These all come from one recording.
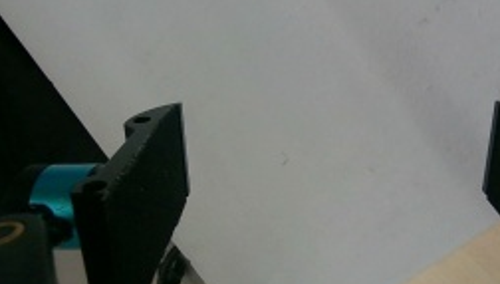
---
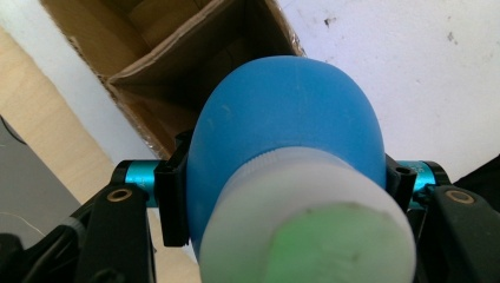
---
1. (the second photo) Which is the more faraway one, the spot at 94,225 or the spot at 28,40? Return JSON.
{"answer": "spot at 28,40"}
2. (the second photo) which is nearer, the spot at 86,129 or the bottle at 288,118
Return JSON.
{"answer": "bottle at 288,118"}
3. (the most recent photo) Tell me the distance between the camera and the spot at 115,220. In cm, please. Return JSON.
{"answer_cm": 6.3}
